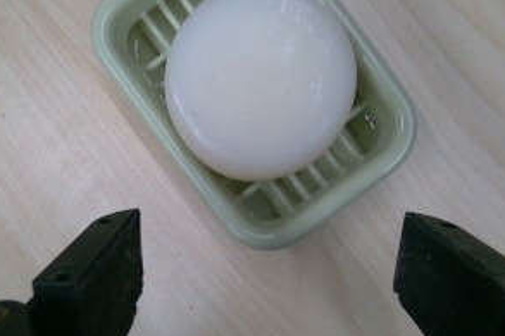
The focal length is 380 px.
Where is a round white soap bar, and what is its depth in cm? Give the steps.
Location: (261, 76)
Endpoints: (166, 89), (354, 89)
Size in pixels = 354 - 166 = 188 px
True size ≈ 6.2 cm
Depth = focal length · true size / size in pixels = 380 · 6.2 / 188 = 12.5 cm
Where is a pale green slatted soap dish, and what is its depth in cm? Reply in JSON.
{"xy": [269, 211], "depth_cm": 16.6}
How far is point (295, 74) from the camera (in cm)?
12.1
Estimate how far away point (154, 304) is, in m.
0.184
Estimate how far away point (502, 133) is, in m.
0.166
